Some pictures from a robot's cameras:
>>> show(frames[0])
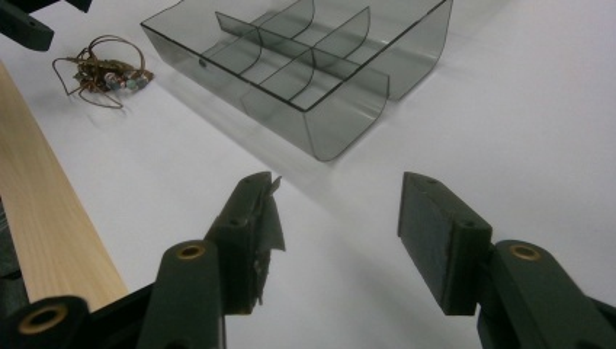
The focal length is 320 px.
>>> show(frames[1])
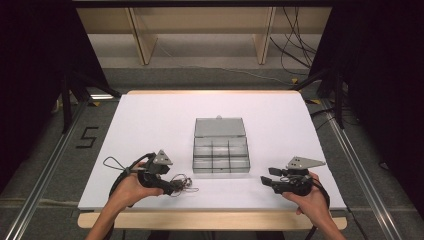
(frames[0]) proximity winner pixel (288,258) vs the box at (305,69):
Pixel (288,258).
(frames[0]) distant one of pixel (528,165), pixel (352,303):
Pixel (528,165).
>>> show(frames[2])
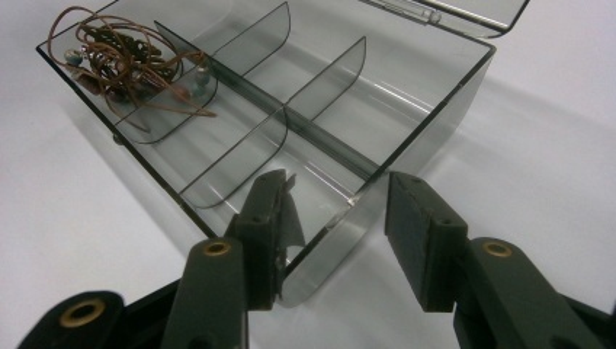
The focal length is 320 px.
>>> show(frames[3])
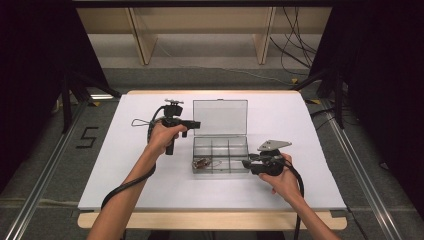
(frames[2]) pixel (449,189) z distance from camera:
6 in.
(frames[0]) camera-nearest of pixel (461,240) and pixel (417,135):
Pixel (461,240).
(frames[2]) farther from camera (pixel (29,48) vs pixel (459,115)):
Pixel (29,48).
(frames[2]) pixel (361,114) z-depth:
7 in.
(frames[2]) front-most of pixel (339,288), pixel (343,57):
Pixel (339,288).
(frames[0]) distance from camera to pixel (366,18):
9 in.
